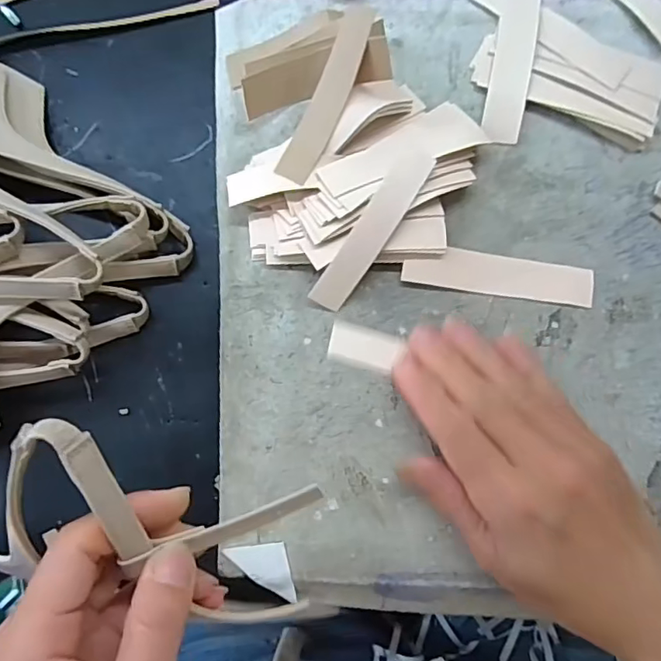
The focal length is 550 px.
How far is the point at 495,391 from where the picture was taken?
248mm

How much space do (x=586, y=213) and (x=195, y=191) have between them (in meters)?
0.202

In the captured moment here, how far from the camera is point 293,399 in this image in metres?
0.264

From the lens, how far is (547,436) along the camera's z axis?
23.4cm

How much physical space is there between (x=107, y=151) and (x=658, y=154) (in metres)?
0.287

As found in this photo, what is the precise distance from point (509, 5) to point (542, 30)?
2.1cm

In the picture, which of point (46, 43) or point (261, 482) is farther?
point (46, 43)

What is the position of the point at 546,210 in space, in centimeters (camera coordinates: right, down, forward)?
(10.5, -5.8, 28.9)

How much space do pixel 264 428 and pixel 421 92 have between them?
18.8 centimetres

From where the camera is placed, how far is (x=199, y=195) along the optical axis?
308 millimetres

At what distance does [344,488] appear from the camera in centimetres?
25.8

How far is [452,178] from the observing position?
0.278 meters

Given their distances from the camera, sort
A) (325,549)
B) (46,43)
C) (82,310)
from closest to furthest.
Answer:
(325,549)
(82,310)
(46,43)

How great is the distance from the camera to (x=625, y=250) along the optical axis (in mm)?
289

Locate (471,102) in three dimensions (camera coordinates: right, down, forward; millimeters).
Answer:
(69, -113, 297)

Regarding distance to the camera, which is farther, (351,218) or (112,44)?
(112,44)

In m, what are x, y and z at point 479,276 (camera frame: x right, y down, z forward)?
(0.072, -0.025, 0.279)

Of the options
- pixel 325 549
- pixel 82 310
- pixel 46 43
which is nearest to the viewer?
pixel 325 549

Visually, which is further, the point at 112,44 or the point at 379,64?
the point at 112,44

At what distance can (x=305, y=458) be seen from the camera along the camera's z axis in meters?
0.258

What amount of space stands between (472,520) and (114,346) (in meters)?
0.200

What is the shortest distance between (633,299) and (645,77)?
0.368 ft

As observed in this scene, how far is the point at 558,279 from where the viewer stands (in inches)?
11.12
